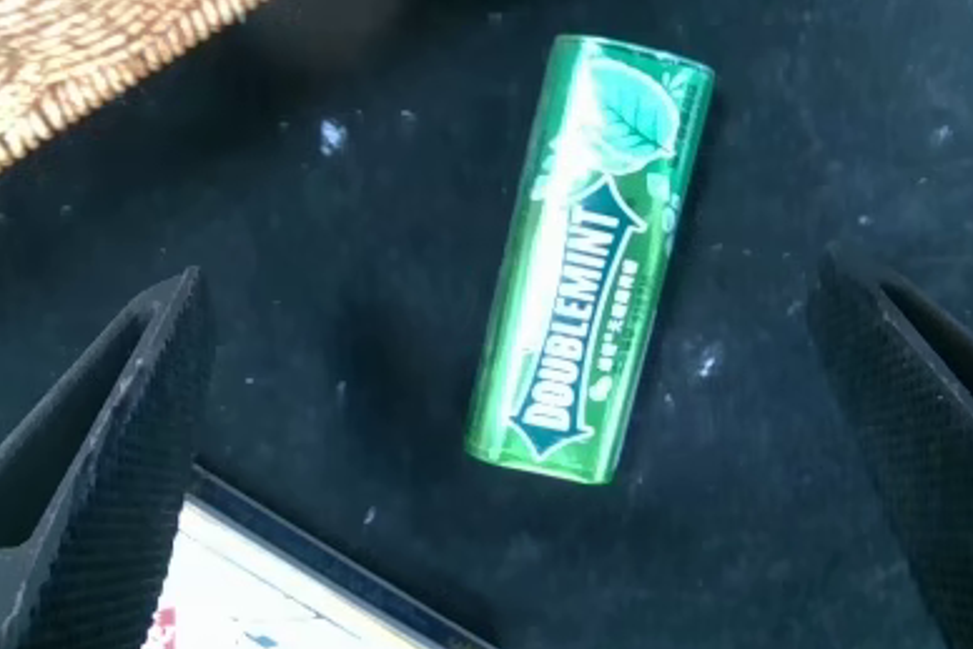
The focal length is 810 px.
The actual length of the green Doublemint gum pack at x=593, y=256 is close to 80 mm.
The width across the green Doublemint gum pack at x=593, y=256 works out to 30 mm.
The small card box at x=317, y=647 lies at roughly 158 mm from the camera.
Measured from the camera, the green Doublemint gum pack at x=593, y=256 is 148 mm away.
